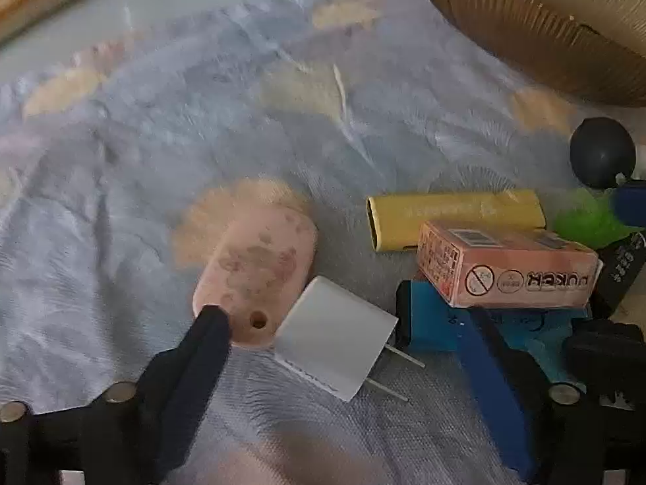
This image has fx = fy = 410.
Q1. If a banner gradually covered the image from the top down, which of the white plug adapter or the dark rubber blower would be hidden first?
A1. the dark rubber blower

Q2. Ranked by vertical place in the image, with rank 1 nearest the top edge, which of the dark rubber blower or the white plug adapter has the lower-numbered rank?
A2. the dark rubber blower

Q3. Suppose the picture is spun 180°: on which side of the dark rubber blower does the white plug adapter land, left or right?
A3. right

